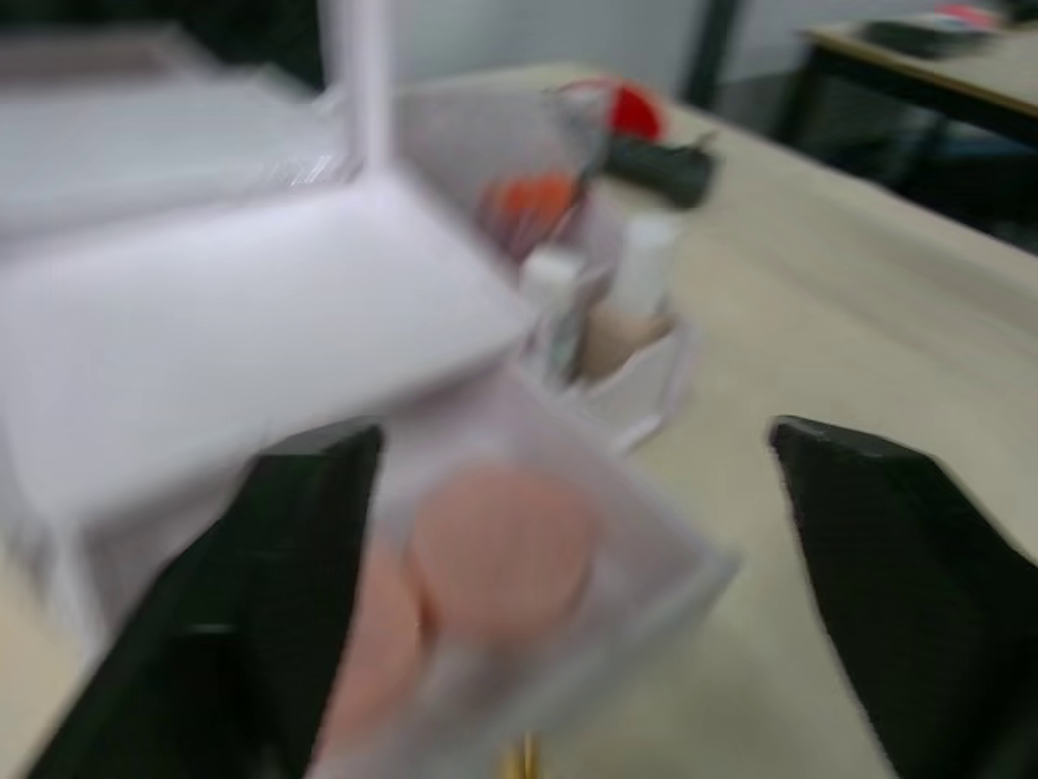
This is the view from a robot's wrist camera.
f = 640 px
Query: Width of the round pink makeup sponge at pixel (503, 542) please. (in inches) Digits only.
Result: 2.1
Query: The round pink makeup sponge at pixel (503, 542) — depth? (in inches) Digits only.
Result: 7.6
